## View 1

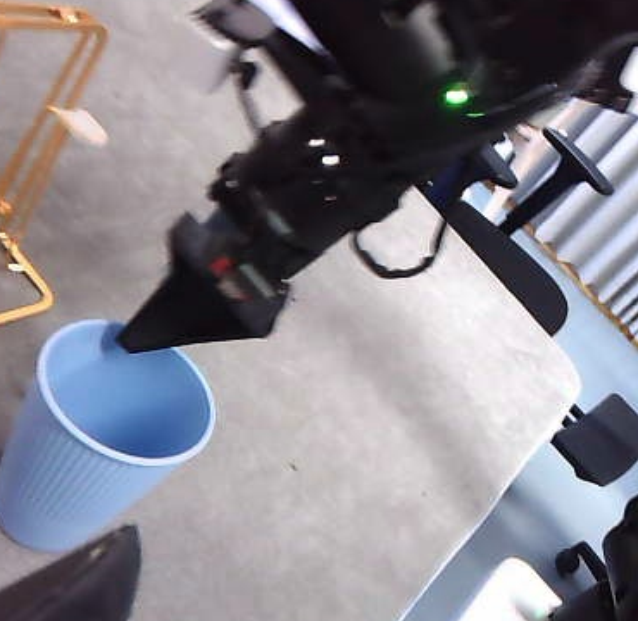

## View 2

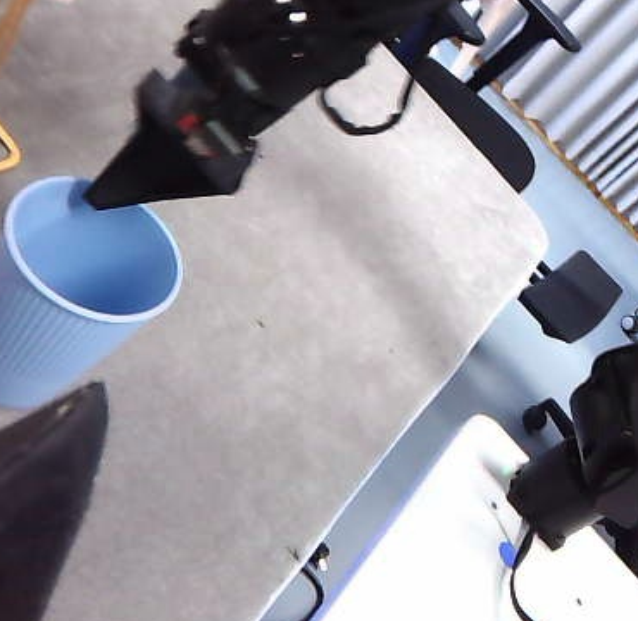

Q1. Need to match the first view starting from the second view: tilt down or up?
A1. Up.

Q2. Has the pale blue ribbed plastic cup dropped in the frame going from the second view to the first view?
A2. Yes.

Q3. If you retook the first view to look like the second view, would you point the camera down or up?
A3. Down.

